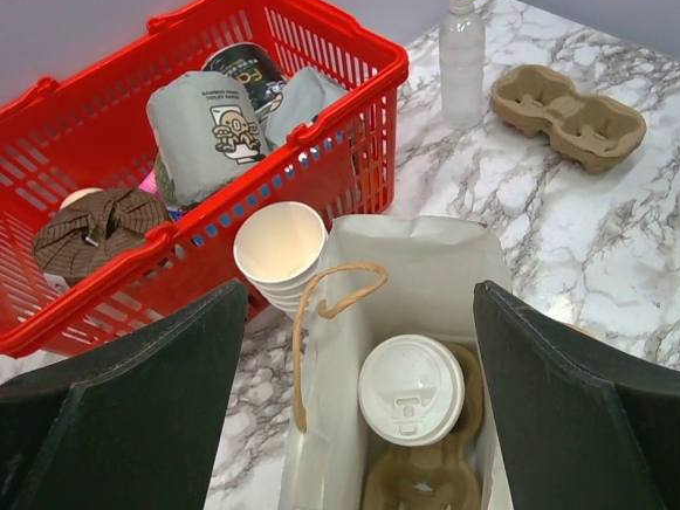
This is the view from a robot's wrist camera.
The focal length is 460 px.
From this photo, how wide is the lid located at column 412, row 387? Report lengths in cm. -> 8.6
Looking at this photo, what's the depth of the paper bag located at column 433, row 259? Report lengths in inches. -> 13.2
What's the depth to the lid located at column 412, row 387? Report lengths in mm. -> 376
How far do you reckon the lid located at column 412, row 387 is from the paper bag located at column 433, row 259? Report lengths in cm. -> 11.6
